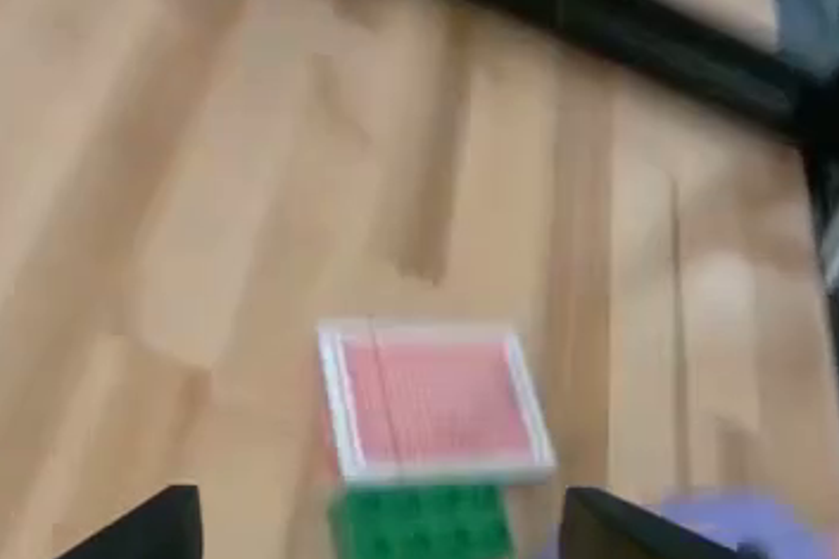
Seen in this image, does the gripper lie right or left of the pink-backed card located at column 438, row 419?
Left.
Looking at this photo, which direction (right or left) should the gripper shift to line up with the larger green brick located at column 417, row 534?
Right.
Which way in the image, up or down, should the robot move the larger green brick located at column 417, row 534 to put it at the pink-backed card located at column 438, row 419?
Up.
